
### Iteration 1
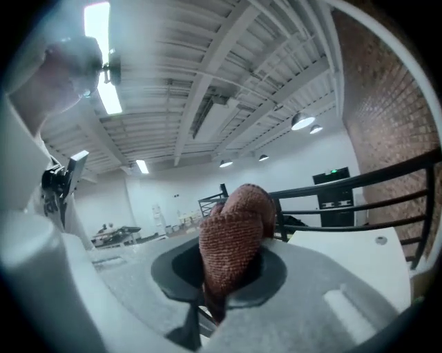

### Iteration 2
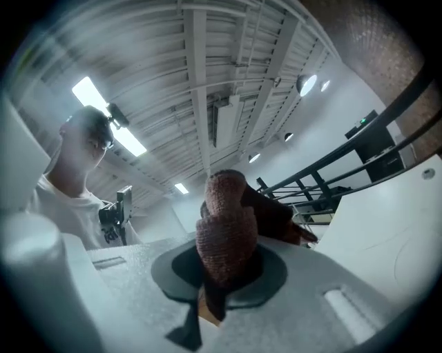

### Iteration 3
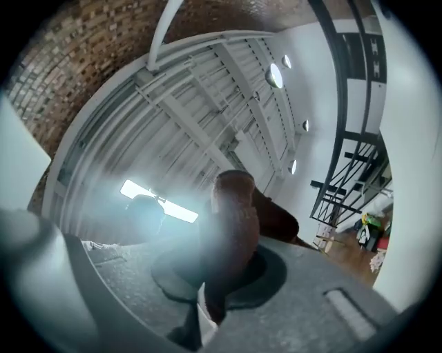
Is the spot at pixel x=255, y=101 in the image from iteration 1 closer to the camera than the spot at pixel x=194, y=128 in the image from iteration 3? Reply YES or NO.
NO
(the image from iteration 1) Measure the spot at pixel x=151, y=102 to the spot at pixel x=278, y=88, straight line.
2.75m
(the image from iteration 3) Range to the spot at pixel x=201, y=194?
2.36m
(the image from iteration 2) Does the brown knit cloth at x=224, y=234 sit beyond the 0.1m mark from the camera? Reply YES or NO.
NO
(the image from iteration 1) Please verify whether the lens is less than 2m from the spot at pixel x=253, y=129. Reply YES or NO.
NO
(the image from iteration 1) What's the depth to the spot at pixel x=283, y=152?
5.23m
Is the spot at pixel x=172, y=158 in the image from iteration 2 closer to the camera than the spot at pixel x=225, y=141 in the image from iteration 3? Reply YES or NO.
NO
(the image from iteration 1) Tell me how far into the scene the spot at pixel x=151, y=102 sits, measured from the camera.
1.45m
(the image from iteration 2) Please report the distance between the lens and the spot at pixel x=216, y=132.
2.48m
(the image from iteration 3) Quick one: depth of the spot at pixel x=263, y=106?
2.96m
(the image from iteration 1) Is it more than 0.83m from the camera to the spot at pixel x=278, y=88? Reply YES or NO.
YES
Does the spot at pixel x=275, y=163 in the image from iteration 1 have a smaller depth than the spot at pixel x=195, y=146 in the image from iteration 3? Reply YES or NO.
NO
